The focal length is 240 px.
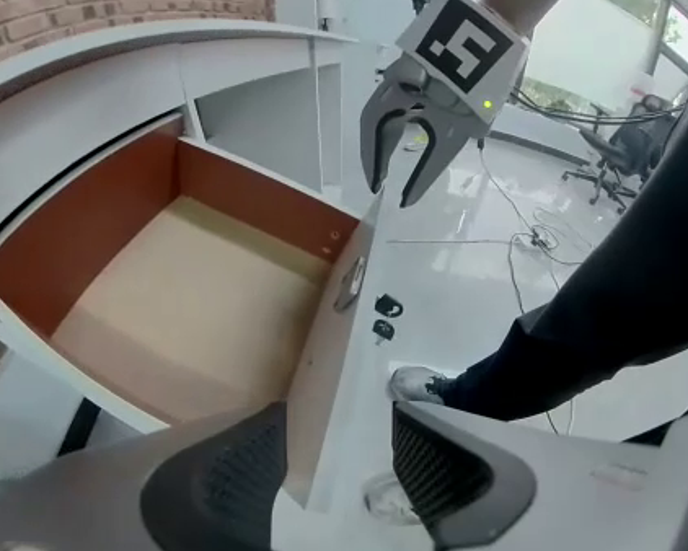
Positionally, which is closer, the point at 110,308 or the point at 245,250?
the point at 110,308

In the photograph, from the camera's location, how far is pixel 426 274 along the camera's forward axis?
36.59 inches

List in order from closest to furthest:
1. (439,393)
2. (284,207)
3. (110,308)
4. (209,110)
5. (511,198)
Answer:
(110,308) → (284,207) → (439,393) → (209,110) → (511,198)

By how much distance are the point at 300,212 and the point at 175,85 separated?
0.755 ft

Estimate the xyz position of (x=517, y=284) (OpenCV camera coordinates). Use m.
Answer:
(0.731, 0.031, 0.918)

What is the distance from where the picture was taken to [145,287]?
0.244 m

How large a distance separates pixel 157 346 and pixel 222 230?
182 millimetres

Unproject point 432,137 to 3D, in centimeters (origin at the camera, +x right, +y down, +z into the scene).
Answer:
(8.4, -13.2, 21.3)

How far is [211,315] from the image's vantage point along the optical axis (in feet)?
0.862

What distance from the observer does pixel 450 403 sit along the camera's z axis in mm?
523

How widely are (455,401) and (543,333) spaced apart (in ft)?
0.954

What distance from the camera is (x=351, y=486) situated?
1.556ft

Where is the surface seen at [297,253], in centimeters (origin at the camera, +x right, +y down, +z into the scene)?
(-6.9, -3.3, 36.3)

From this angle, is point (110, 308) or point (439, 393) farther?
point (439, 393)

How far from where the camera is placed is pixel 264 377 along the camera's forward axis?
0.821ft

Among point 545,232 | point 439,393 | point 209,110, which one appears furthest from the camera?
point 545,232

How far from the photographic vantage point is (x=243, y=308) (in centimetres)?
28.4

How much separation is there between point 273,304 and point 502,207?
1518mm

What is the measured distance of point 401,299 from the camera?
848 millimetres

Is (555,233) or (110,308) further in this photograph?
(555,233)

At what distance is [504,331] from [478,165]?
148.2cm

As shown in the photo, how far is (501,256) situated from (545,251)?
309 millimetres

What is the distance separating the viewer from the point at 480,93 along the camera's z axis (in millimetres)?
145
